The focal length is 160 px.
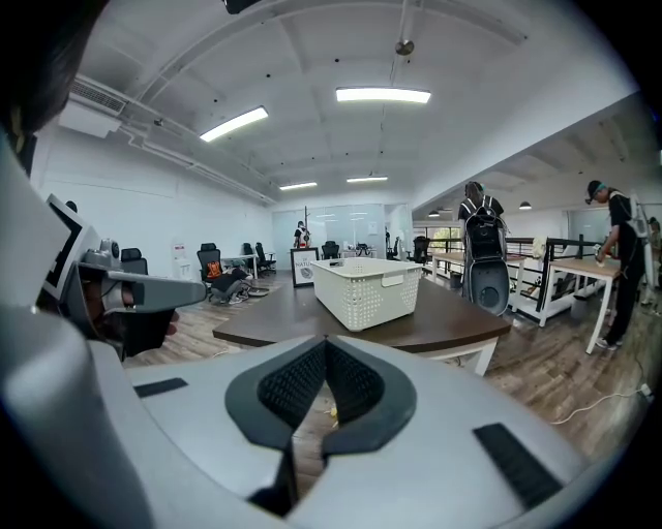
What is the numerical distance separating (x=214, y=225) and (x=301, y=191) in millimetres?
3365

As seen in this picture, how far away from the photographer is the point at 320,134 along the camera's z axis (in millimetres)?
3276

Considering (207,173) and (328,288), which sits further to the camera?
(207,173)

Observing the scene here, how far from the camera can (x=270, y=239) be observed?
599.6 cm

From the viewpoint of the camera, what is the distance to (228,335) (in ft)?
1.155

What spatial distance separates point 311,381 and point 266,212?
21.464 ft

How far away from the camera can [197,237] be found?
3.011 meters

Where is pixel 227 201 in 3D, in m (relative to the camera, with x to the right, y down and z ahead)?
(-2.906, -1.702, 3.934)

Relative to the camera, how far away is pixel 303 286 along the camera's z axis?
0.814m

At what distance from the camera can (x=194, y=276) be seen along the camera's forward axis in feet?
9.516

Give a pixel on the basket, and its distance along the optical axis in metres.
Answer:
(367, 289), 0.339 metres

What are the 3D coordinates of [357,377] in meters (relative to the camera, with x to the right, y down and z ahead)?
(0.016, 0.062, 0.071)

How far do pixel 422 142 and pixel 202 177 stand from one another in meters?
5.680

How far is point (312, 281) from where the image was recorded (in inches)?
32.67

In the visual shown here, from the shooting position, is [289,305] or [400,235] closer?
[289,305]

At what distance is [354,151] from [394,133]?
1271 mm

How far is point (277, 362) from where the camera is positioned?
67 millimetres

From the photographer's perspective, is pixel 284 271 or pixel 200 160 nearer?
pixel 200 160
